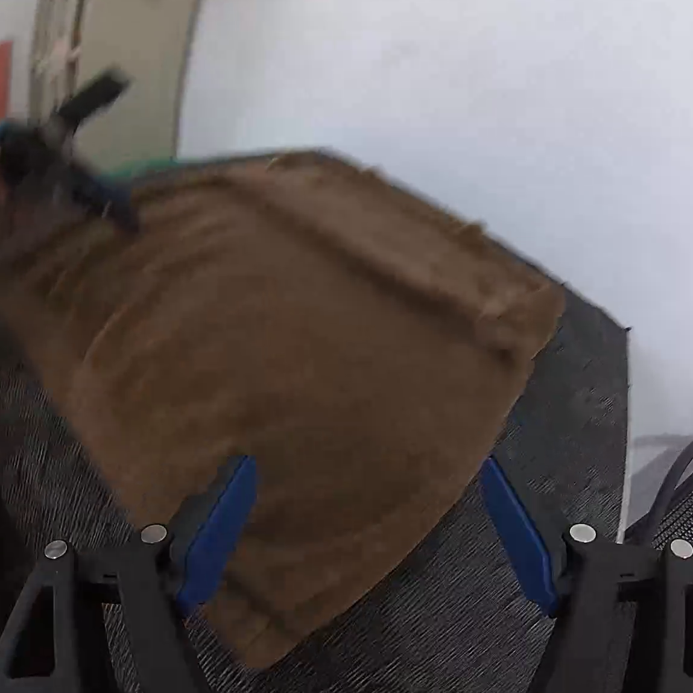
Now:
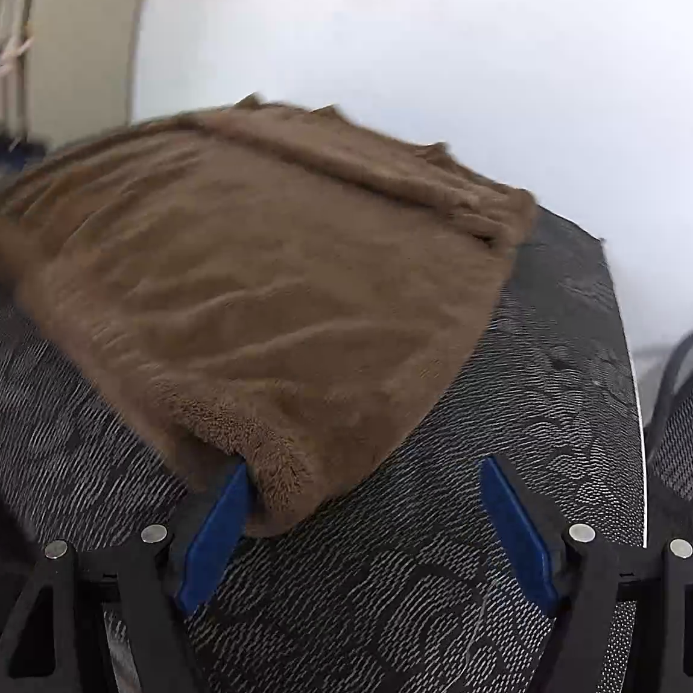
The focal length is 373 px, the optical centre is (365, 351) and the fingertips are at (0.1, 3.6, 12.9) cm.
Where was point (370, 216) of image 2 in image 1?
[394, 326]
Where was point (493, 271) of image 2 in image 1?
[502, 398]
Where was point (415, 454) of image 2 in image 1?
[411, 573]
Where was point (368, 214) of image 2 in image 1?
[391, 323]
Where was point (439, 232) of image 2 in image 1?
[459, 346]
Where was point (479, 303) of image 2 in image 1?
[480, 441]
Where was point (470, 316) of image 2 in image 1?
[468, 458]
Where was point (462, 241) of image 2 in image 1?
[479, 358]
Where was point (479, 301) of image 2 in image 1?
[480, 438]
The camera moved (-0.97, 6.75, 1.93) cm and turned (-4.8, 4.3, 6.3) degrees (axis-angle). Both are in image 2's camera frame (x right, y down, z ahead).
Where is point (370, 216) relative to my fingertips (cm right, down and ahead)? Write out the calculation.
In image 1: (394, 326)
Lens distortion: too large to triangulate
Depth ≈ 31.3 cm
Right of the camera ≈ 0.4 cm
Down from the camera ≈ -11.9 cm
From the fingertips = (right, down, depth) − fingertips = (0.4, -11.9, 31.3) − (0.1, 3.6, 12.9) = (0.3, -15.5, 18.4) cm
Between the fingers? no
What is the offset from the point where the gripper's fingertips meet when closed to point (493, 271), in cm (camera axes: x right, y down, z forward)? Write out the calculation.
In image 1: (502, 398)
Lens distortion: small
Corrected for the turn = (502, 398) rotated by (4.8, -4.3, -6.3) degrees = (473, 352)
Shift in y = 352 − 271 = 81 px
Pixels from centre = 352 − 351 = 1 px
Depth = (focal length × move down − pixels from centre × move ahead) ÷ shift = (373 × 6.75 − 1 × 1.93) ÷ 81 = (2517.75 − 1.93) ÷ 81 = 2515.82 ÷ 81 = 31.1 cm
Right of the camera ≈ 11.3 cm
Down from the camera ≈ -7.0 cm
From the fingertips = (right, down, depth) − fingertips = (11.3, -7.0, 31.1) − (0.1, 3.6, 12.9) = (11.2, -10.6, 18.2) cm
Between the fingers? no
